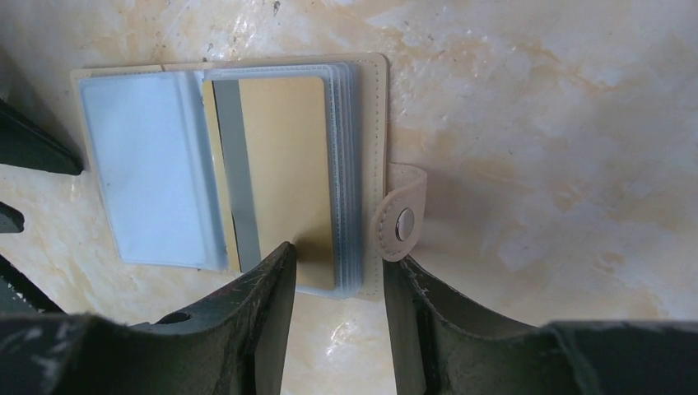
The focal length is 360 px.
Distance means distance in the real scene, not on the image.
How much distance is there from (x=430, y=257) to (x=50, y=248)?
9.79 inches

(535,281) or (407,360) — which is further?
(535,281)

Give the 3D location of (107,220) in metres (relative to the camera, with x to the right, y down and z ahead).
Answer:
(-0.143, 0.012, 0.208)

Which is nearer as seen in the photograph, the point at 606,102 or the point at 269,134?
the point at 606,102

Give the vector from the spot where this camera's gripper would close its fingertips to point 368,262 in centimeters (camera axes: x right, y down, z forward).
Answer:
(1.2, 0.7, 0.8)

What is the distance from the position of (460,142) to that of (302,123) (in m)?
0.06

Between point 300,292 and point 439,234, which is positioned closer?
point 439,234

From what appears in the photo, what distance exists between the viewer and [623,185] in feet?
0.39

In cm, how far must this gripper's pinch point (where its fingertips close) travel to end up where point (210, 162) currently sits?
7.0

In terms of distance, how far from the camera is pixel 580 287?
133mm

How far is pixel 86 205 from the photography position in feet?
0.69

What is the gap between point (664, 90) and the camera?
0.352 ft

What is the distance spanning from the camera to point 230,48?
0.15 metres

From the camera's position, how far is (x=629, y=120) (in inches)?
4.43

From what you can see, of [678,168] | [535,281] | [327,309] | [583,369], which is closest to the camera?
[583,369]

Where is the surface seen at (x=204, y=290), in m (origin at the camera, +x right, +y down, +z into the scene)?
(-0.081, 0.051, 0.199)

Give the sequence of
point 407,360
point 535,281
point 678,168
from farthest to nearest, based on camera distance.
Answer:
point 535,281 → point 678,168 → point 407,360

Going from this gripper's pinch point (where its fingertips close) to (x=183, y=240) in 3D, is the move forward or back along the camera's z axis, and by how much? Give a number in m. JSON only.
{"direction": "forward", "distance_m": 0.029}

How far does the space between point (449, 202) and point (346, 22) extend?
78 mm

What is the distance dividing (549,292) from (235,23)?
0.17 metres

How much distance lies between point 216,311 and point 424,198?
0.09 meters

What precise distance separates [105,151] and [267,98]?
0.329 ft

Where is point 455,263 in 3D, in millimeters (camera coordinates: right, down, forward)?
(44, 26, 146)

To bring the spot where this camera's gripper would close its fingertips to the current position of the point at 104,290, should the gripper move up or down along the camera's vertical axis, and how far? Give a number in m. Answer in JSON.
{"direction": "down", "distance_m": 0.038}

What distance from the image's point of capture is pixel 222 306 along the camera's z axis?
0.265ft

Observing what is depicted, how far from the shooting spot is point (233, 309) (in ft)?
0.26

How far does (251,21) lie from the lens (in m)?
0.14
